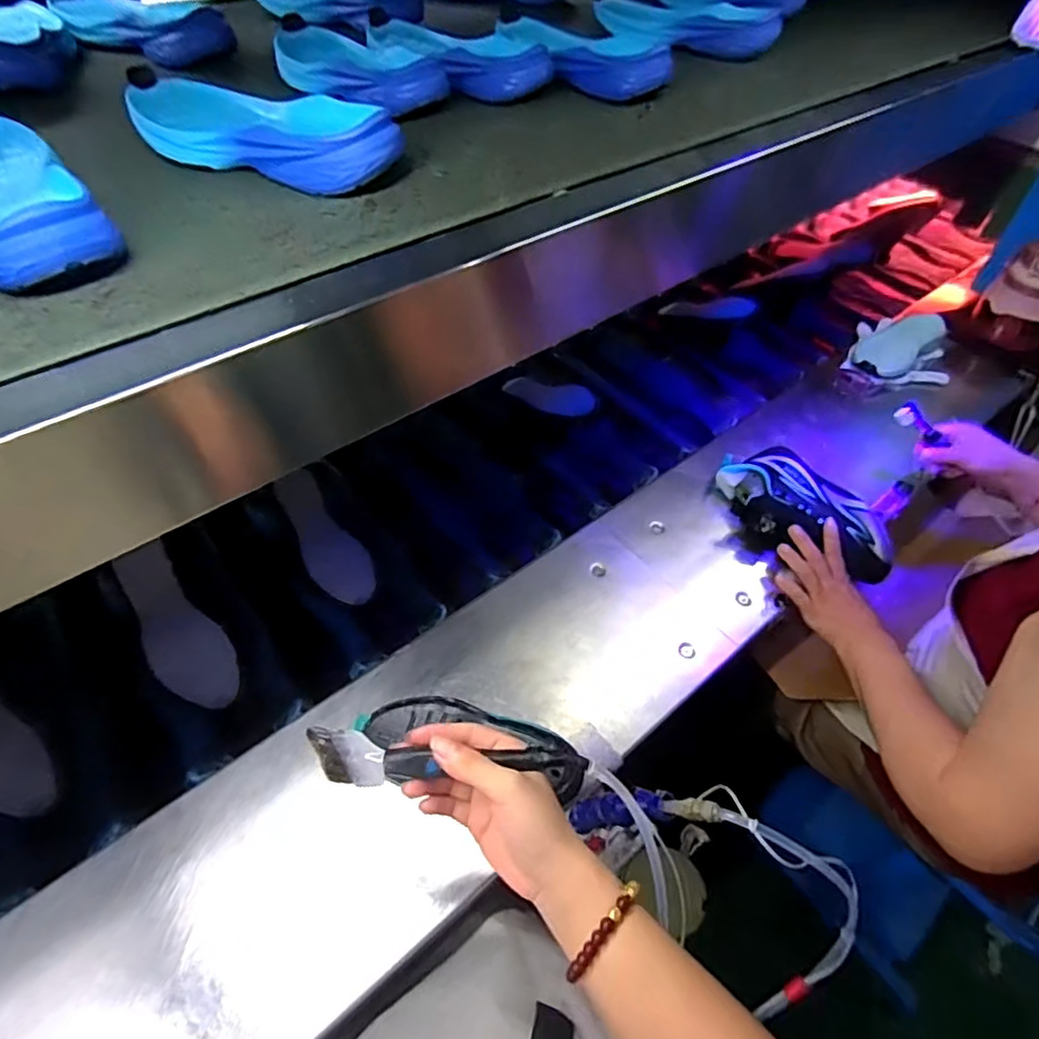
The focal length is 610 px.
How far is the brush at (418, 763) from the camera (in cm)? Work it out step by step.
Opposite edges: (316, 754), (583, 777)
True span parallel to the image plane ≈ 16.9 cm
Span in the image = √((583 − 316)² + (777 − 754)²) = 268 px
Depth = focal length × true span / span in the image = 610 × 16.9 / 268 = 38.5 cm
